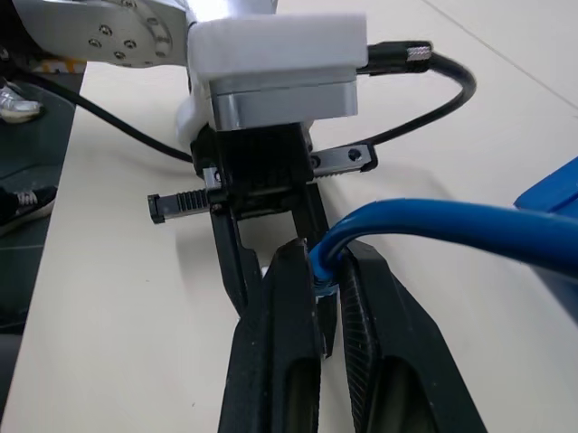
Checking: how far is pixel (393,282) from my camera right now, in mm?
It's roughly 72 millimeters from the lens.
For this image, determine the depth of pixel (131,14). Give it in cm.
The camera is 15.9 centimeters from pixel (131,14).
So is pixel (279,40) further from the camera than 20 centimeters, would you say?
No.
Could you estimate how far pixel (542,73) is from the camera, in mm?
Estimated at 314 millimeters.
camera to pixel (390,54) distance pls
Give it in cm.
About 11.3 centimeters.
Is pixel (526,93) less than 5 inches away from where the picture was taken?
No.
